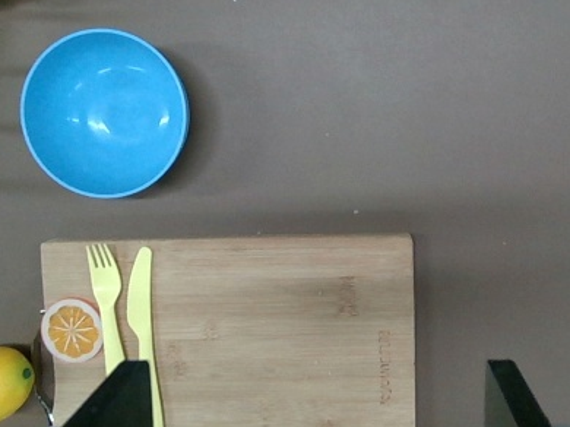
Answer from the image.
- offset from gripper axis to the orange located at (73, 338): Left: 239 millimeters, down: 125 millimeters.
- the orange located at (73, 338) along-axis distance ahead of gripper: 322 millimeters.
